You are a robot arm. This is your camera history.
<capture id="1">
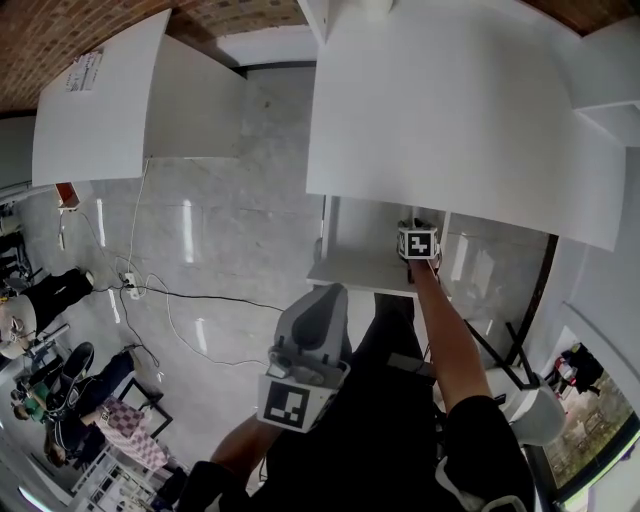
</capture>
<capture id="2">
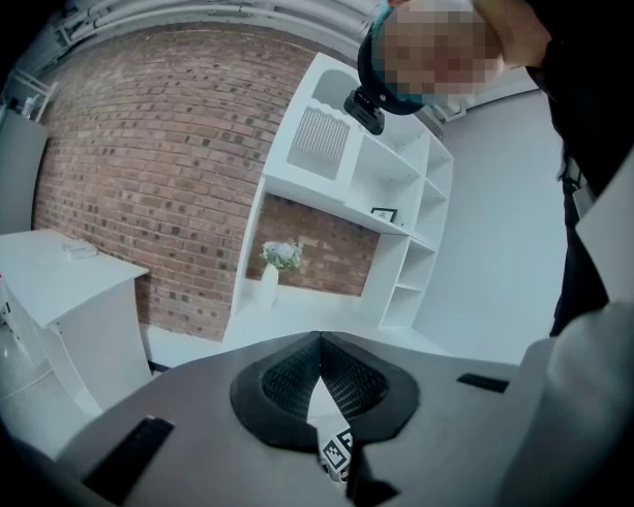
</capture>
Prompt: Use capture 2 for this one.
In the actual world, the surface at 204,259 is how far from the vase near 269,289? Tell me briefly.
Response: Best guess: 40.5 cm.

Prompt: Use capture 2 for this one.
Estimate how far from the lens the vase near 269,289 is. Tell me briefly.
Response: Somewhere near 63.4 cm.

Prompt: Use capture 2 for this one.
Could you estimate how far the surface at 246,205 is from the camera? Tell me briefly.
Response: 73.0 cm.

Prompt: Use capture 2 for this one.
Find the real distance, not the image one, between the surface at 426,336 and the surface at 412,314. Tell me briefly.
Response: About 16.5 cm, straight-line.

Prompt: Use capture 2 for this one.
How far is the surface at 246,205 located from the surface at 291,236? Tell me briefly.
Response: About 27.9 cm, straight-line.

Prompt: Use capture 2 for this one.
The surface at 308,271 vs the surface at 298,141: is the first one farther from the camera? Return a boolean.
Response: True

